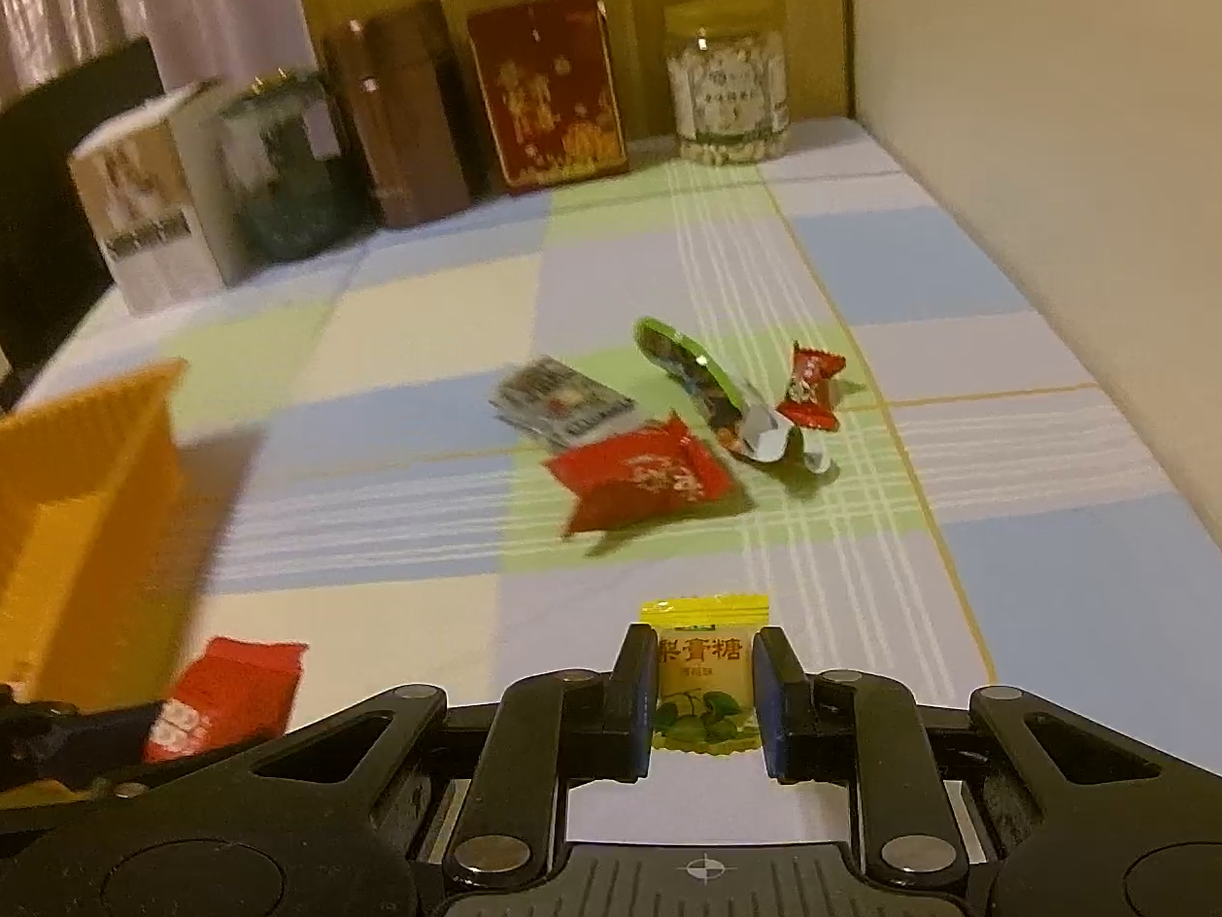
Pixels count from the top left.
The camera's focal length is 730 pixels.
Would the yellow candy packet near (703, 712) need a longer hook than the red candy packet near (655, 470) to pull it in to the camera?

No

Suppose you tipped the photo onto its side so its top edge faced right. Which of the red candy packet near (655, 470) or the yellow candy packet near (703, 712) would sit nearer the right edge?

The red candy packet

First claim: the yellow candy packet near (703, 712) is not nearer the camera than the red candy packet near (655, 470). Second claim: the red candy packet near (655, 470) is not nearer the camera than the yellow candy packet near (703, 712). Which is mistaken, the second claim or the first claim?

The first claim

